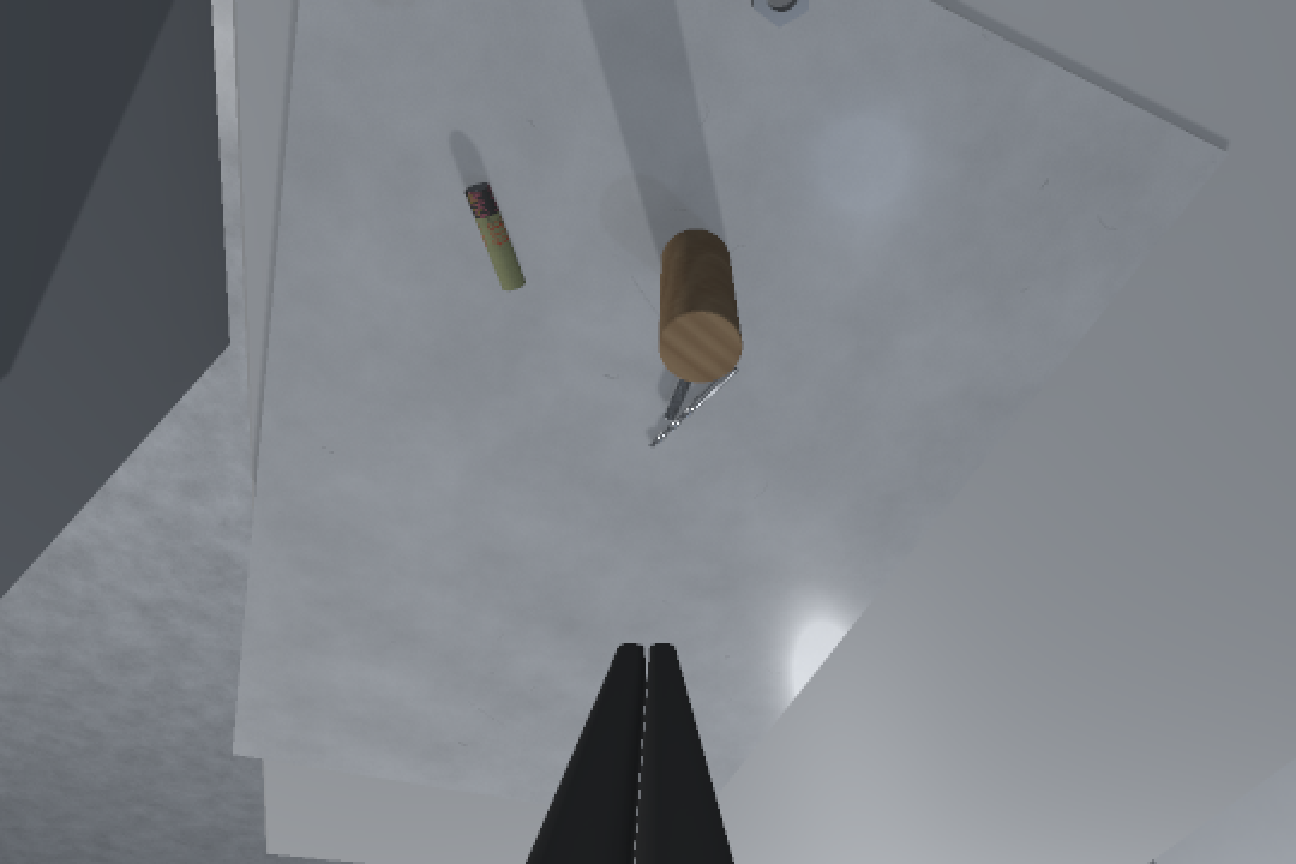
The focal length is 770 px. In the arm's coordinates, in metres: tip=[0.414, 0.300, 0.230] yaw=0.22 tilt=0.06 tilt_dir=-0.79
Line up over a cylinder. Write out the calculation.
Cylinder: at (699, 308)
Spot straight below the gripper: (661, 215)
Gap right in the image: about 0.014 m
Gap up in the image: about -0.006 m
Image right, in the arm's axes = (cos(yaw), sin(yaw)) = (cos(0.22), sin(0.22)) = (0.976, 0.218)
Image up, in the arm's axes = (-sin(yaw), cos(yaw)) = (-0.218, 0.976)
Move = gap right * image right + gap up * image up = 0.014 * (0.976, 0.218) + (-0.006) * (-0.218, 0.976) = (0.015, -0.003) m
Goal = tip + move = (0.414, 0.300) + (0.015, -0.003) = (0.429, 0.297) m
Length of the move = sqrt(0.015^2 + (-0.003)^2) = 0.015 m
Lined up before moving (within 0.02 m)? 0.015 < 0.02, so yes
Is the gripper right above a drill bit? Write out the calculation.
Drill bit: at (697, 402)
Spot straight below the gripper: (661, 215)
Gap right in the image: about 0.015 m
Gap up in the image: about -0.093 m
Image right, in the arm's axes = (cos(yaw), sin(yaw)) = (cos(0.22), sin(0.22)) = (0.976, 0.218)
Image up, in the arm's axes = (-sin(yaw), cos(yaw)) = (-0.218, 0.976)
Move = gap right * image right + gap up * image up = 0.015 * (0.976, 0.218) + (-0.093) * (-0.218, 0.976) = (0.035, -0.087) m
Goal = tip + move = (0.414, 0.300) + (0.035, -0.087) = (0.449, 0.213) m
Length of the move = sqrt(0.035^2 + (-0.087)^2) = 0.094 m
Lined up (within 0.02 m)? 0.094 >= 0.02, so no
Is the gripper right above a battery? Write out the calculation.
Battery: at (495, 236)
Spot straight below the gripper: (661, 215)
Gap right in the image: about -0.068 m
Gap up in the image: about -0.004 m
Image right, in the arm's axes = (cos(yaw), sin(yaw)) = (cos(0.22), sin(0.22)) = (0.976, 0.218)
Image up, in the arm's axes = (-sin(yaw), cos(yaw)) = (-0.218, 0.976)
Move = gap right * image right + gap up * image up = -0.068 * (0.976, 0.218) + (-0.004) * (-0.218, 0.976) = (-0.065, -0.019) m
Goal = tip + move = (0.414, 0.300) + (-0.065, -0.019) = (0.349, 0.281) m
Length of the move = sqrt((-0.065)^2 + (-0.019)^2) = 0.068 m
Lined up (within 0.02 m)? 0.068 >= 0.02, so no
